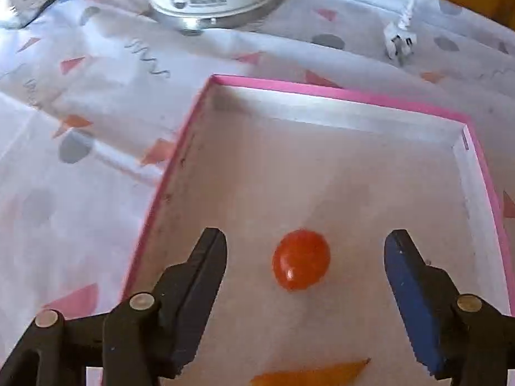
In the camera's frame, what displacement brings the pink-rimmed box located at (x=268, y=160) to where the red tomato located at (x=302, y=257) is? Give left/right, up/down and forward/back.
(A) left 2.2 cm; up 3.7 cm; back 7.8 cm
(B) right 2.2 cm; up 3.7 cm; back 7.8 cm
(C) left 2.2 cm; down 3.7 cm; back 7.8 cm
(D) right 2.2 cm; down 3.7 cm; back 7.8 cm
D
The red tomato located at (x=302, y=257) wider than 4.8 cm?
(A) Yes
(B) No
B
